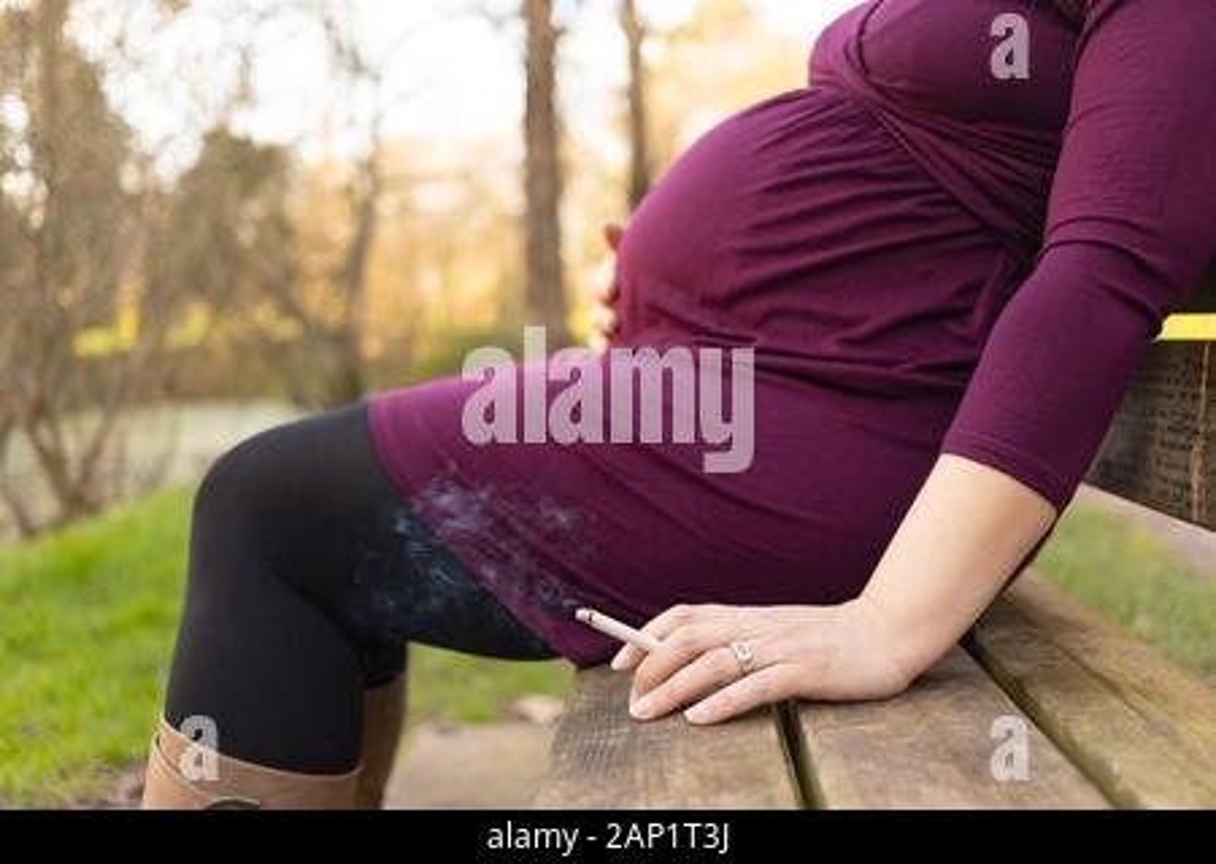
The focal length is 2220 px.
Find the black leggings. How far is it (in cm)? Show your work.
Location: (314, 598)
Opposite edges: (266, 765), (366, 409)
Size in pixels = √((366 - 266)² + (765 - 409)²) = 370 px
True size ≈ 25.6 cm
Depth = focal length × true size / size in pixels = 2220 × 25.6 / 370 = 153.6 cm
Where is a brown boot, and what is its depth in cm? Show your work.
Location: (236, 781)
Opposite edges: (149, 770), (352, 797)
Size in pixels = √((352 - 149)² + (797 - 770)²) = 205 px
True size ≈ 13.8 cm
Depth = focal length × true size / size in pixels = 2220 × 13.8 / 205 = 149.4 cm
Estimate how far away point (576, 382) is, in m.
1.528
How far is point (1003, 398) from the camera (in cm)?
134.1
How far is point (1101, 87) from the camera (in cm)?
138.2
